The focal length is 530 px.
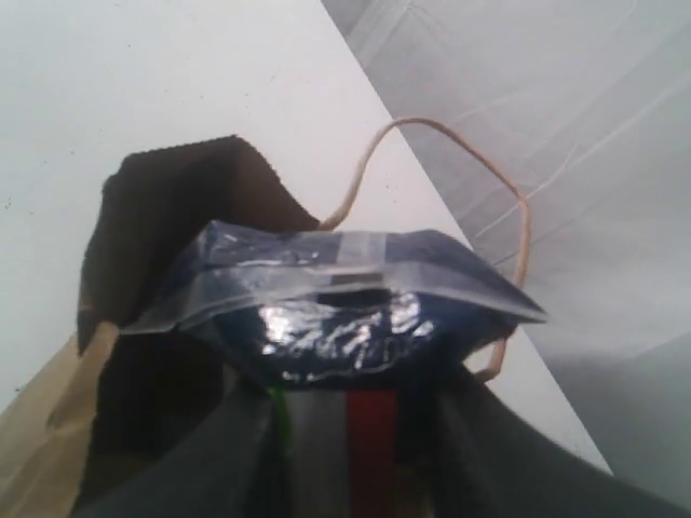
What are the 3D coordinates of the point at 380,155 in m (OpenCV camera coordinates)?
(0.045, -0.099, 0.655)

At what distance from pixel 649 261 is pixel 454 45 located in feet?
1.180

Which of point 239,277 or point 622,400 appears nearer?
point 239,277

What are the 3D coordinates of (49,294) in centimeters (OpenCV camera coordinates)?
(-20.6, 4.1, 37.5)

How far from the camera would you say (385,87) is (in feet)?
2.649

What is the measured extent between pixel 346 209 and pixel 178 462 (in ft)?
1.613

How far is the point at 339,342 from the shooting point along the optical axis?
8.7 centimetres

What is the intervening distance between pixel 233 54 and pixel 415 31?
0.915 feet

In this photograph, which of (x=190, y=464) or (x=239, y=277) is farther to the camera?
(x=239, y=277)

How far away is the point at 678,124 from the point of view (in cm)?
54.0

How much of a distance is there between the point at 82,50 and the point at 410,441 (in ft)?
1.697

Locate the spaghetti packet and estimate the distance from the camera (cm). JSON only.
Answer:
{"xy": [336, 313], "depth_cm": 8.9}

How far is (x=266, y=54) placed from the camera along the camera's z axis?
634mm

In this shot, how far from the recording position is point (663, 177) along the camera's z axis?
1.840ft

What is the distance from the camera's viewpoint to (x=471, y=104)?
709 mm

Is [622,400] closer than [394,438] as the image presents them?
No

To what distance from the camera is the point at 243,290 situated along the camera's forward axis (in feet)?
0.301

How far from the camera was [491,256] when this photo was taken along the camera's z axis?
0.735 meters
